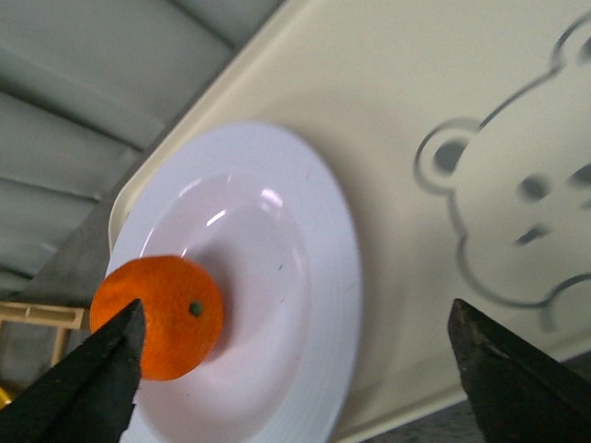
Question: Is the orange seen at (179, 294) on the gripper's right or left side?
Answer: For the orange seen at (179, 294), it's left.

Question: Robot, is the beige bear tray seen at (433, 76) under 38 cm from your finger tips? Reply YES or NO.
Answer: YES

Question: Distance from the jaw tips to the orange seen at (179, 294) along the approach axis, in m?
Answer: 0.100 m forward.

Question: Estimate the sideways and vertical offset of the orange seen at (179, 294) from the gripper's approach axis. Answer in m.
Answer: The sideways and vertical offset from the gripper's axis to the orange seen at (179, 294) is 0.048 m to the left and 0.081 m down.

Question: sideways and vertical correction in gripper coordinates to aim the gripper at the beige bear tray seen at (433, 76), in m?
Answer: Shift 0.078 m to the right and 0.027 m up.

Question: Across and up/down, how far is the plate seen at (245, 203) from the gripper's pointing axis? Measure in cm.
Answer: To center the plate seen at (245, 203) on the tool axis, the gripper moves 1.4 cm to the left and 6.1 cm down.

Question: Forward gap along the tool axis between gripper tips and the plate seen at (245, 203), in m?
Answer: About 0.168 m along the axis.

